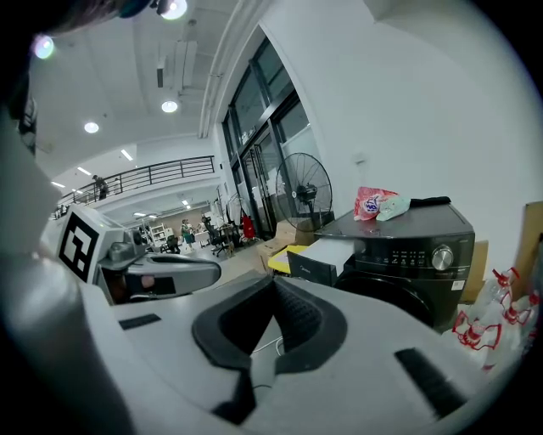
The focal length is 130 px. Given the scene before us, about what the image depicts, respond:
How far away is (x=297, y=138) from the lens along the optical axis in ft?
6.045

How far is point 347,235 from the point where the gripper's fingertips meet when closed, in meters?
0.439

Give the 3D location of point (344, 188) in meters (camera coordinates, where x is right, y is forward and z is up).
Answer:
(0.695, 1.125, 0.242)

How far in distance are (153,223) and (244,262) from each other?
4415mm

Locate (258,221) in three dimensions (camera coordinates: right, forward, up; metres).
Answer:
(-0.406, 3.525, -0.223)

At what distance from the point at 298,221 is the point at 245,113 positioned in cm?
331.1

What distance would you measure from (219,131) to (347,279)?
558.1cm

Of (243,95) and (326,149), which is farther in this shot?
(243,95)

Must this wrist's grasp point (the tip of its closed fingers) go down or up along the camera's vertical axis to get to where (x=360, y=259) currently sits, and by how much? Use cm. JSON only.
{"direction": "down", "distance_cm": 11.5}

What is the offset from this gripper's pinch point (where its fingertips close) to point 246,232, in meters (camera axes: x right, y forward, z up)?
(-0.682, 3.156, -0.444)

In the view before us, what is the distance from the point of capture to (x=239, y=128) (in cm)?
347.1

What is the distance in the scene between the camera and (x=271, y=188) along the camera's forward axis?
2.704 metres

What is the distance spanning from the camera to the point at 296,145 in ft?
6.224

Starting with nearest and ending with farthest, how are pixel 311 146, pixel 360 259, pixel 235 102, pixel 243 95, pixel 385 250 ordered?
pixel 385 250 → pixel 360 259 → pixel 311 146 → pixel 243 95 → pixel 235 102

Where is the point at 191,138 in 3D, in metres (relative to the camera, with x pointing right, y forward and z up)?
(-3.387, 4.329, 3.088)

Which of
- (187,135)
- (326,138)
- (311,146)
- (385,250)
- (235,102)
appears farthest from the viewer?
(187,135)

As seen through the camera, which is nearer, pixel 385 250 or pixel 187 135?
pixel 385 250

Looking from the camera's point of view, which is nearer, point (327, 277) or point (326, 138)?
point (327, 277)

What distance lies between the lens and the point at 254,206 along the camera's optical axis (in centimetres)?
353.3

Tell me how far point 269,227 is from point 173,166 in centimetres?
424.3

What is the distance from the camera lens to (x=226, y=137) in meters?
4.201

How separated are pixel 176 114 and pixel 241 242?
4972mm

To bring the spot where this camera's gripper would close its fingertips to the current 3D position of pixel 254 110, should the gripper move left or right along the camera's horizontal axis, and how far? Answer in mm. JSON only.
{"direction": "left", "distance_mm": 430}

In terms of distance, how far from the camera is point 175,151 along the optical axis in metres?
3.922

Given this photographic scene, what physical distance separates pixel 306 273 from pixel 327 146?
1.228 m

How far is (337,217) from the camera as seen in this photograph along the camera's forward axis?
4.125 ft

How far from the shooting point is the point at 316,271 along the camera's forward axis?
0.360 m
